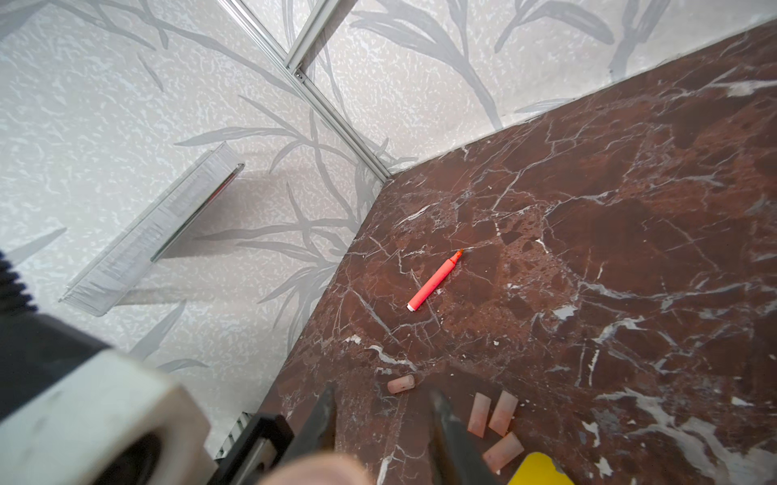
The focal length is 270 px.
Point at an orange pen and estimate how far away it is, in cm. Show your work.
Position in the image: (446, 268)
Edges: (409, 309), (462, 250)
Apparent size = sqrt((462 - 409)^2 + (309 - 250)^2) = 79 px
True size ≈ 12.3 cm
Distance from the camera = focal length * true size / apparent size = 270 * 12.3 / 79 = 42.0 cm
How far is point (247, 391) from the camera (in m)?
0.658
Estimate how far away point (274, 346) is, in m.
0.697
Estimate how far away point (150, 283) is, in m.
0.561
